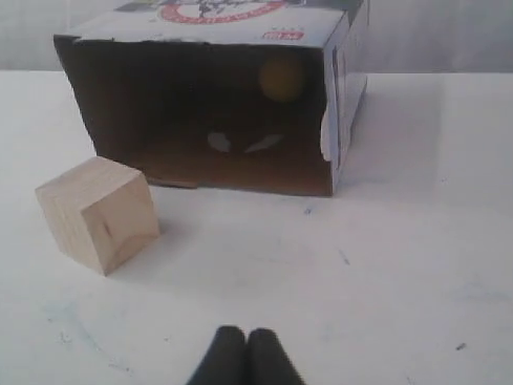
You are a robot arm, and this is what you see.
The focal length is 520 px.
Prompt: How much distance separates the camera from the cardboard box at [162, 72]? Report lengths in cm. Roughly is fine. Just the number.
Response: 58

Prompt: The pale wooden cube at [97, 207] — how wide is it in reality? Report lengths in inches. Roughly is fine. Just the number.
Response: 4

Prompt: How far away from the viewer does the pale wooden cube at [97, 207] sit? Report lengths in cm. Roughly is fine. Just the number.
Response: 38

